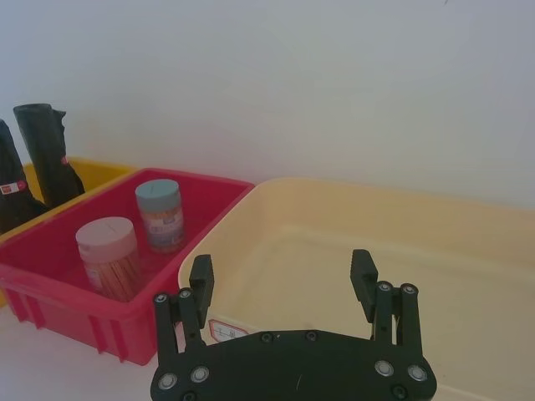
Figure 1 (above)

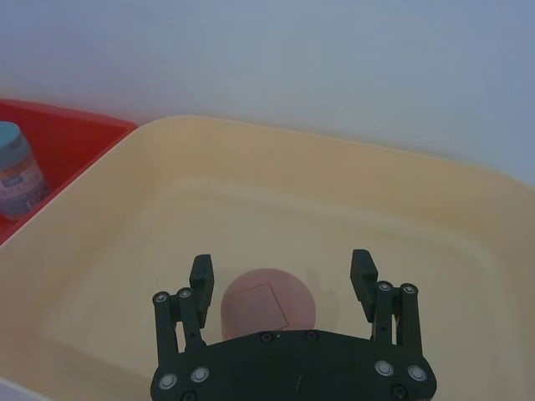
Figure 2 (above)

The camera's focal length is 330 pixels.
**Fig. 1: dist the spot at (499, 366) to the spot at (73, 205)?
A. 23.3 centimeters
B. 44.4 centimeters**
B

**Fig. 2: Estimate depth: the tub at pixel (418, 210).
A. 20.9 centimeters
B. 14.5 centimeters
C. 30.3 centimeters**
C

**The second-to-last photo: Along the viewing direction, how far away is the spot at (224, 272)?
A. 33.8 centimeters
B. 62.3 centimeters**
A

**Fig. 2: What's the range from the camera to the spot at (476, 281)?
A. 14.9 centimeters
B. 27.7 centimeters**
B

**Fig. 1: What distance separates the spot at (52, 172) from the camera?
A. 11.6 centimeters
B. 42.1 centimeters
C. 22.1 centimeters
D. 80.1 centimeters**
B

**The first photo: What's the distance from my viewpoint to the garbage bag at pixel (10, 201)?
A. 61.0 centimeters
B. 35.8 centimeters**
B

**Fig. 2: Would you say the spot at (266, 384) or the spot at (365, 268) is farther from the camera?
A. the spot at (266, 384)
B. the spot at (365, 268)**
B

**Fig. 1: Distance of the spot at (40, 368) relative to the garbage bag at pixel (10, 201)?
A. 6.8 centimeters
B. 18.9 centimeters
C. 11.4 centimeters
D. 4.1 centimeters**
B

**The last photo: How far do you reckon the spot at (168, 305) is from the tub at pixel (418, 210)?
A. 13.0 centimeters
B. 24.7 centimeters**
B

